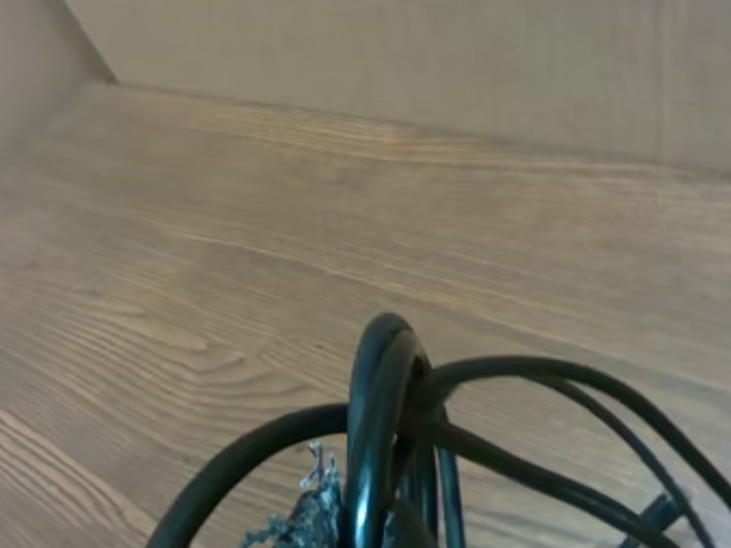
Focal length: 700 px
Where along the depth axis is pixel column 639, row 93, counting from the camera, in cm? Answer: I'd say 46.6 cm.
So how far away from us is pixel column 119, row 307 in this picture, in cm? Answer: Its depth is about 60.1 cm.
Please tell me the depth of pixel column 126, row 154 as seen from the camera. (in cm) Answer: About 76.3 cm from the camera.
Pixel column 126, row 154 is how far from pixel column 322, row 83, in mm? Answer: Straight line: 253 mm.
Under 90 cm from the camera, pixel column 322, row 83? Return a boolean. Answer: true
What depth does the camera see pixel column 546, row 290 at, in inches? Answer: Its depth is about 18.2 in.
